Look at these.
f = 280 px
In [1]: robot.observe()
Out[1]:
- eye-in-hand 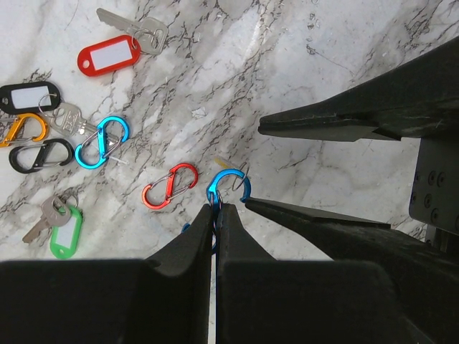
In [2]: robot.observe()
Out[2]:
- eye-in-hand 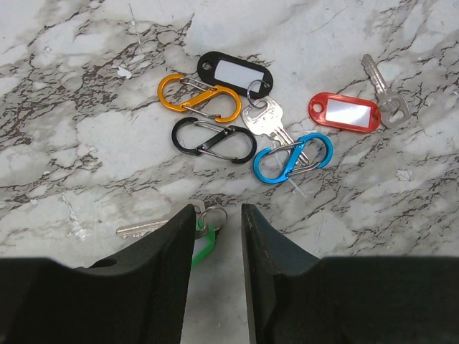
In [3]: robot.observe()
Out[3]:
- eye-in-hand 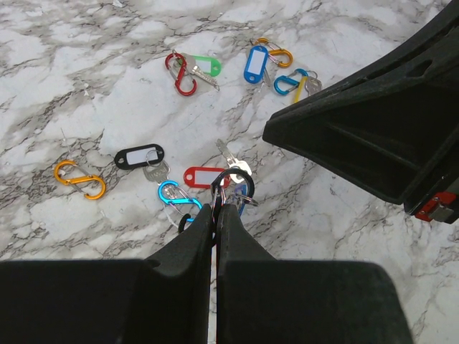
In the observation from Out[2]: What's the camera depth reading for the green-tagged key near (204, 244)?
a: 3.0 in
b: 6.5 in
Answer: b
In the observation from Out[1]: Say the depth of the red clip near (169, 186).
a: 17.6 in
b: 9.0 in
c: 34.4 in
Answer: b
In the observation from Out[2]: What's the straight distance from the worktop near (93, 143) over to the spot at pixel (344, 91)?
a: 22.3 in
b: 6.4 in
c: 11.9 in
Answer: b
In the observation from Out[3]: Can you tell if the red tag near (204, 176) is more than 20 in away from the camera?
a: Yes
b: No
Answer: b
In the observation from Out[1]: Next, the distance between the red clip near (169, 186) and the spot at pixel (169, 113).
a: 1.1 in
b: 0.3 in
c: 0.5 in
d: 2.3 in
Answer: d
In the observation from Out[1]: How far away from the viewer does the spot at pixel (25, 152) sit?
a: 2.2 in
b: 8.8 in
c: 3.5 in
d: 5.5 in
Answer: b
